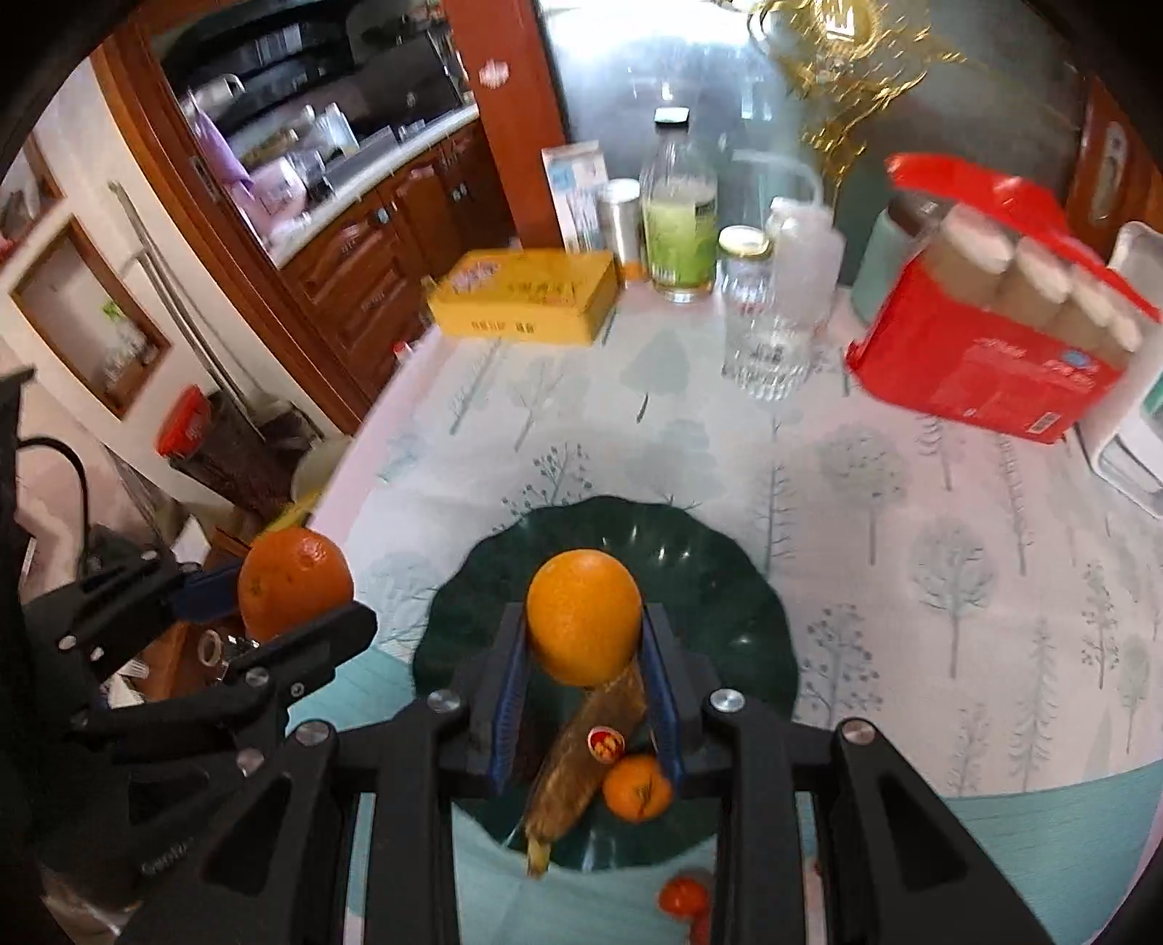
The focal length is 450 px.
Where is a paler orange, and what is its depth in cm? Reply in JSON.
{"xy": [583, 616], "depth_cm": 10.6}
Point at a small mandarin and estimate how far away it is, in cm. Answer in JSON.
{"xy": [636, 787], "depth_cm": 20.2}
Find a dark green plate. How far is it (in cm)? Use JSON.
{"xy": [733, 582], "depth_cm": 26.5}
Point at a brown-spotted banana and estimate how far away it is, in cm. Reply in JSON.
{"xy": [581, 755], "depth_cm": 21.3}
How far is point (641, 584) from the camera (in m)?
0.29
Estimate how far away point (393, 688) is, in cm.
28.5
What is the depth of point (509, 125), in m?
0.36
